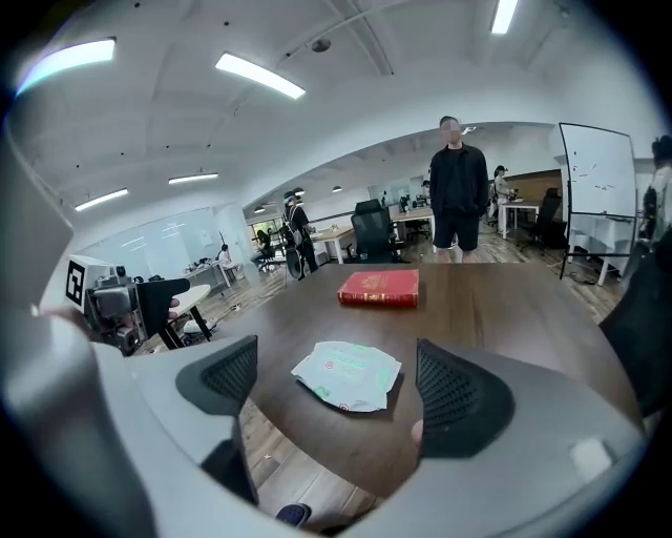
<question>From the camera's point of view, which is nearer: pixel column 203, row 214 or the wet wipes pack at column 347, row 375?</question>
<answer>The wet wipes pack at column 347, row 375</answer>
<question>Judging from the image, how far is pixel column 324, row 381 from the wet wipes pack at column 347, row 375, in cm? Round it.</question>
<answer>Approx. 5 cm</answer>
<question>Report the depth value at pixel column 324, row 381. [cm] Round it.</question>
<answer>Approx. 27 cm</answer>
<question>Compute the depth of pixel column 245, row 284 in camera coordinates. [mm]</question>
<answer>Approx. 3977 mm</answer>
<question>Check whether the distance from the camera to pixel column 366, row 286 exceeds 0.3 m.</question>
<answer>Yes</answer>
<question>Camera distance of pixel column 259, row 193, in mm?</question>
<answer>Approx. 4492 mm</answer>
